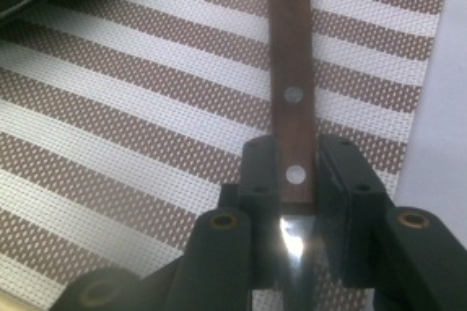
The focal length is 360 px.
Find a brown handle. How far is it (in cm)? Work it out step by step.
Position in the image: (292, 85)
Edges: (273, 88), (313, 87)
Span in the image = √((313 - 273)² + (88 - 87)²) = 40 px
Actual span ≈ 1.1 cm
Distance = focal length × actual span / span in the image = 360 × 1.1 / 40 = 9.9 cm
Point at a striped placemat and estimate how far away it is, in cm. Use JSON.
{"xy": [96, 106], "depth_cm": 12.7}
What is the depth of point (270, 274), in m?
0.073
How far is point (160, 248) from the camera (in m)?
0.107
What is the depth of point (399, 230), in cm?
6.3
